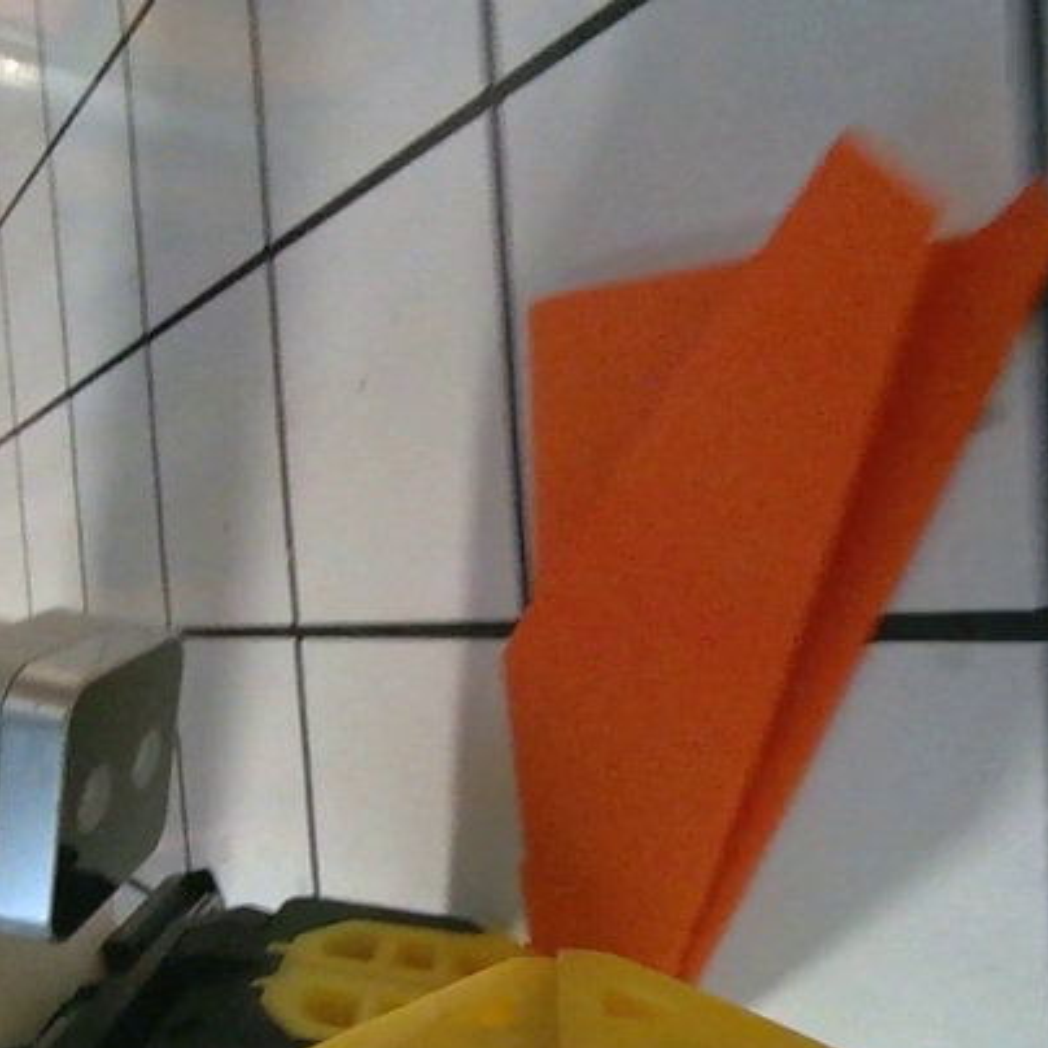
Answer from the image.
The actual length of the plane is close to 12 cm.
